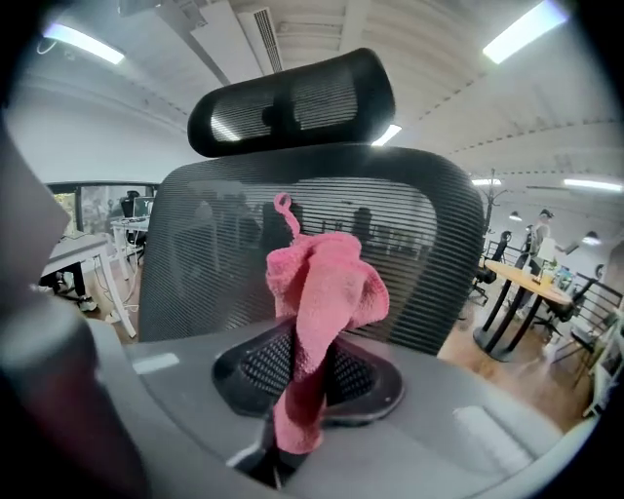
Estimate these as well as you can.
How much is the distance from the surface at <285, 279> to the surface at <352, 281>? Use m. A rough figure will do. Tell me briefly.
Estimated: 0.05 m.
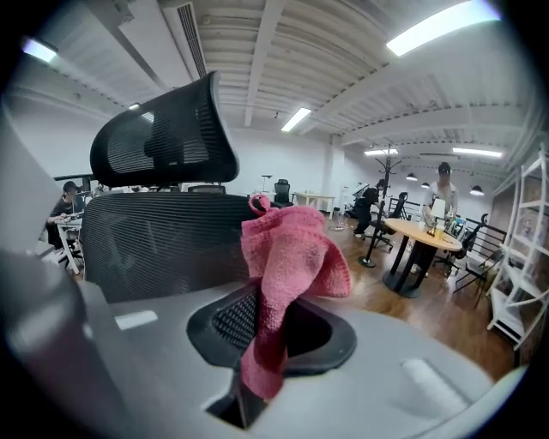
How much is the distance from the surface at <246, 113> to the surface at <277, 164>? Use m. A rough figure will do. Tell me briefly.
Estimated: 1.60 m.
